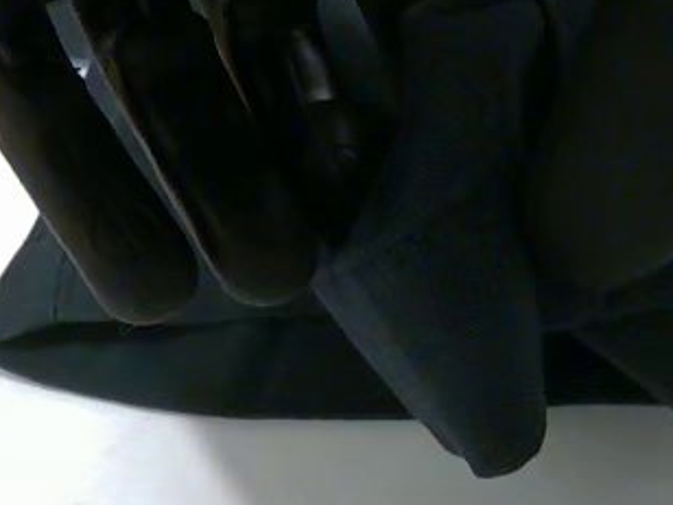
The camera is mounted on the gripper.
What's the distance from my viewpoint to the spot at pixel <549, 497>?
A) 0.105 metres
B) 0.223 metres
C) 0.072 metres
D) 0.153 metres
D
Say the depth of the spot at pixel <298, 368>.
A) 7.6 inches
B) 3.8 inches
A
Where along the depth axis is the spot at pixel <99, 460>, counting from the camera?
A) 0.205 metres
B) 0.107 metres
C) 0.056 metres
A
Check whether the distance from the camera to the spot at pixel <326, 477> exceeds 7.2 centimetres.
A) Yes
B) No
A
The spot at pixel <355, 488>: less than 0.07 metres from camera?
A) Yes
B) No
B
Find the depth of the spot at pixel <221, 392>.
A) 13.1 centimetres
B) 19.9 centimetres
B
